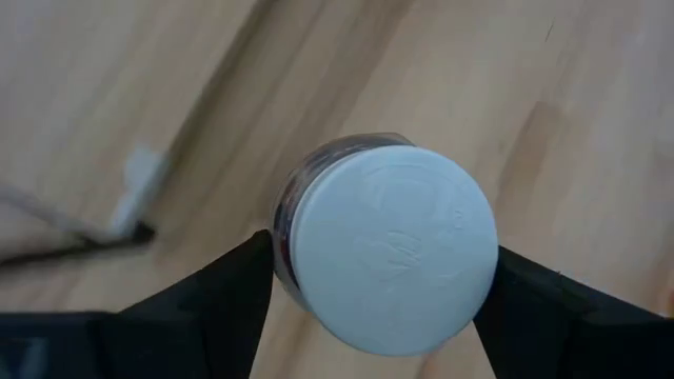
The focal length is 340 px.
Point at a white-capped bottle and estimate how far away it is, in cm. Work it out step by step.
Pixel: (390, 247)
Opposite edges: (337, 338), (431, 150)
Span in pixels = sqrt((431 - 337)**2 + (338 - 150)**2) = 210 px
Real span ~ 4.8 cm
Distance from the camera = focal length * real span / span in pixels = 340 * 4.8 / 210 = 7.8 cm
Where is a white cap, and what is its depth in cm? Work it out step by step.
Pixel: (315, 220)
Opposite edges: (337, 338), (431, 150)
Span in pixels = sqrt((431 - 337)**2 + (338 - 150)**2) = 210 px
Real span ~ 4.8 cm
Distance from the camera = focal length * real span / span in pixels = 340 * 4.8 / 210 = 7.8 cm
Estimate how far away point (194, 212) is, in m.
0.207
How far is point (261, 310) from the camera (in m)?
0.092
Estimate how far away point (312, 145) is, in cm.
21.9
